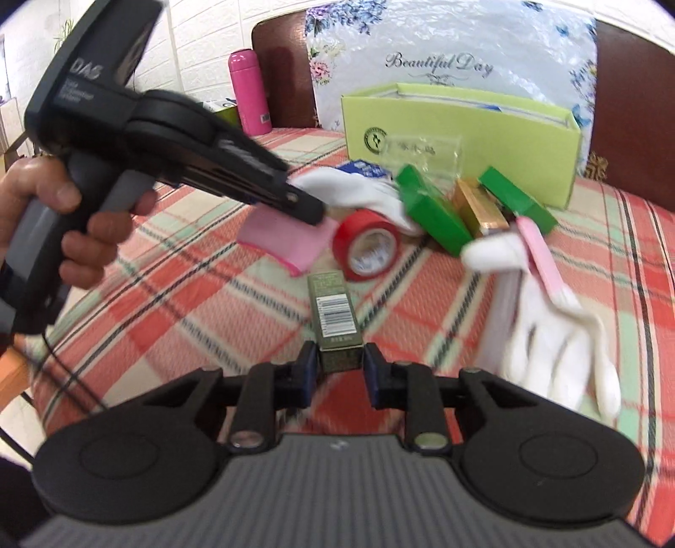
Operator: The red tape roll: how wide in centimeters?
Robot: 4.6 centimeters
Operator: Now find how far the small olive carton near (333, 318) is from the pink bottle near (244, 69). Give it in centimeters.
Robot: 59.8 centimeters
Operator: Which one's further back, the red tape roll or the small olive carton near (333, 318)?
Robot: the red tape roll
